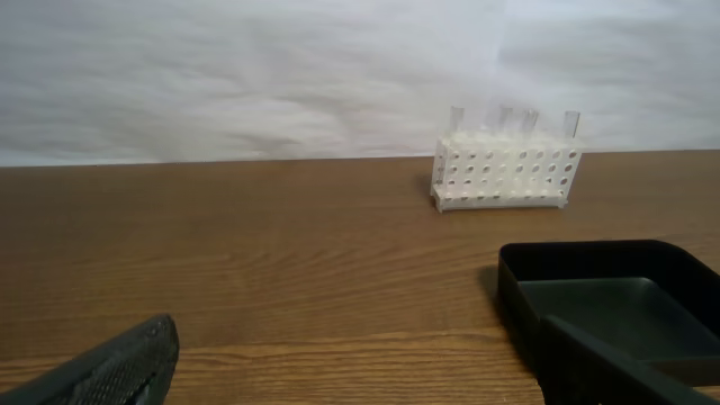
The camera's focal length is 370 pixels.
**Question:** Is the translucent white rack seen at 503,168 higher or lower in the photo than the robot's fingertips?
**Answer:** higher

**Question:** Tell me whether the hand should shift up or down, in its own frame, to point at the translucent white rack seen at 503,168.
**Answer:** down

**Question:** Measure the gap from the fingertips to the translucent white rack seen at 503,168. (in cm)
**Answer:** 41.2 cm

